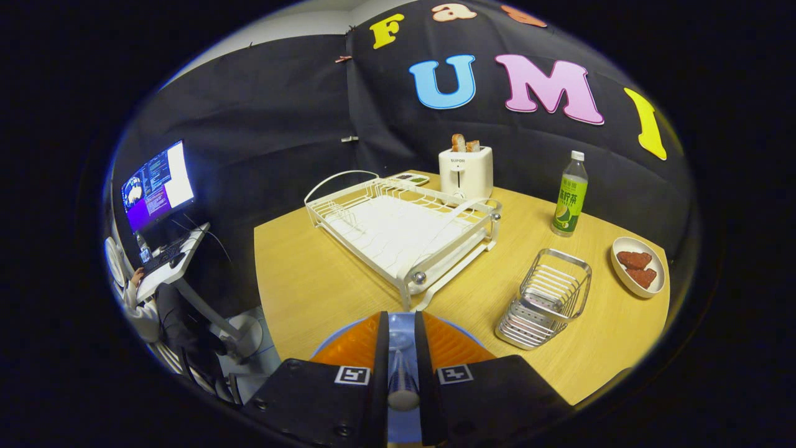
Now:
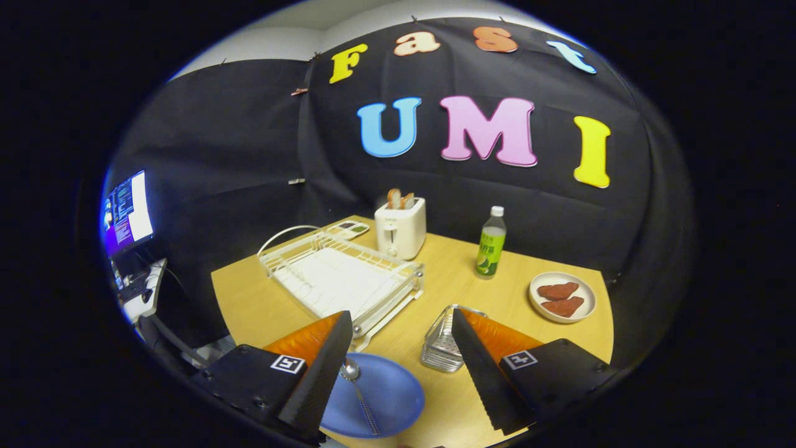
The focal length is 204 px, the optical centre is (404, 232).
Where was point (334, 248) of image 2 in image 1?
[392, 194]
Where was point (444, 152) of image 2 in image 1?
[509, 103]
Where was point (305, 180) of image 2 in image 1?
[358, 137]
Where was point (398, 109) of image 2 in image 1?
[452, 65]
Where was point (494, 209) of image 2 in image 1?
[574, 153]
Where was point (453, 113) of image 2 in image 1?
[510, 68]
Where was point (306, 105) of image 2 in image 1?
[352, 70]
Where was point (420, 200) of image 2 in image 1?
[486, 148]
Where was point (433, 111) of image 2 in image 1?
[489, 67]
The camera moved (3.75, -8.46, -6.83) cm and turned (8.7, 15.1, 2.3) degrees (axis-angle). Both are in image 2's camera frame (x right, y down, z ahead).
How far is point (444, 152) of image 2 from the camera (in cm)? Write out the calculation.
In image 1: (509, 103)
Lens distortion: too large to triangulate
Depth ~ 69.1 cm
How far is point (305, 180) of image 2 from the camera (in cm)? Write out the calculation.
In image 1: (358, 137)
Lens distortion: too large to triangulate
Depth ~ 107.7 cm
